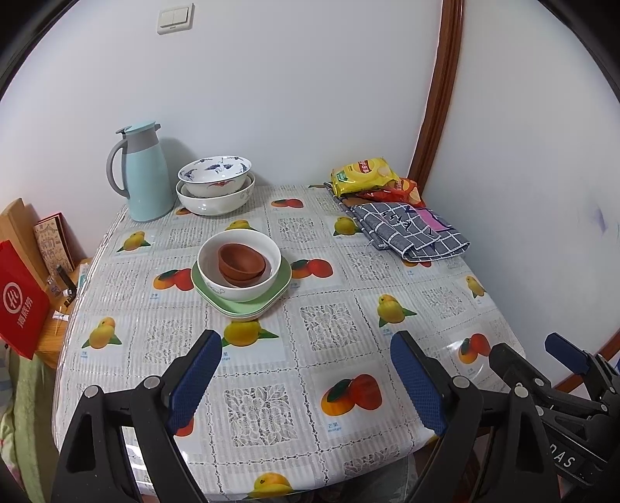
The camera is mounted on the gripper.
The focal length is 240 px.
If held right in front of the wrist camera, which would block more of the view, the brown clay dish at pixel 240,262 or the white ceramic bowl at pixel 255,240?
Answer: The white ceramic bowl.
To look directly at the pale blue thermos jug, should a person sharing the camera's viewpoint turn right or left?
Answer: Left.
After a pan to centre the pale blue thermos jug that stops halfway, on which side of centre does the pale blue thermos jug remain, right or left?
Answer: Left.
